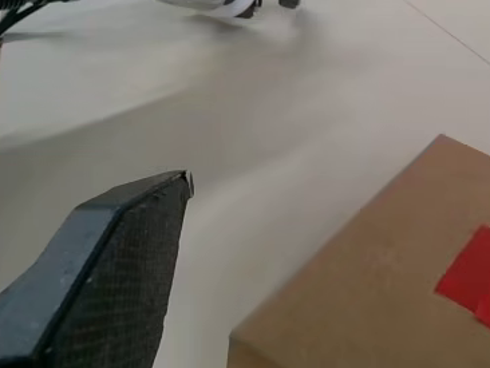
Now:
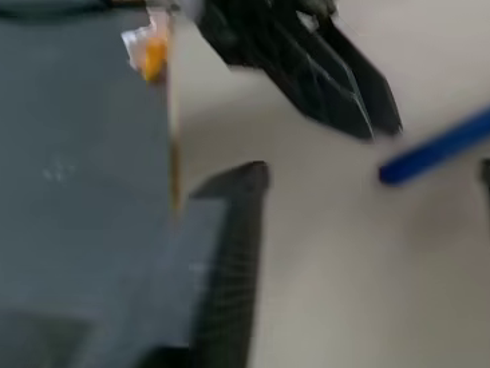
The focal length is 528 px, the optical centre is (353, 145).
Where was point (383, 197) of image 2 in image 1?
hidden
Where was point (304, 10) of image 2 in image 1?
moved
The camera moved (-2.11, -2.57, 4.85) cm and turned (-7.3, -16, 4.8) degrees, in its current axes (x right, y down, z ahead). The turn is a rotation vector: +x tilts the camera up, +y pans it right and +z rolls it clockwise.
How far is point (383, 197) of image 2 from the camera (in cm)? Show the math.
In image 1: hidden, so can't triangulate
Depth ≈ 26.0 cm
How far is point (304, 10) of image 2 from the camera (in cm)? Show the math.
In image 1: it moved, so can't triangulate
Depth ≈ 24.3 cm
